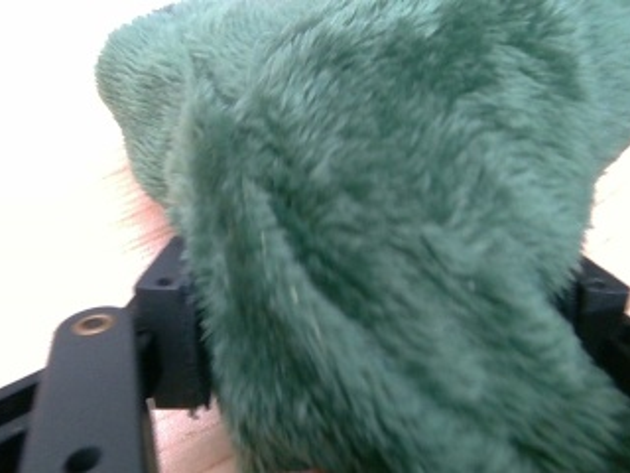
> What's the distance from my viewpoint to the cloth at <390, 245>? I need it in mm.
Maybe 64 millimeters.
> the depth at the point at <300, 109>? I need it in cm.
Close to 7 centimeters.
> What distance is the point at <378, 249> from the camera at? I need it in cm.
Approximately 6 centimeters.
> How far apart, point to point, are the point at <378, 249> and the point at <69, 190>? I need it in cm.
Looks like 11 centimeters.
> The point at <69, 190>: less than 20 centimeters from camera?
Yep.
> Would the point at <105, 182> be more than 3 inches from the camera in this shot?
Yep.
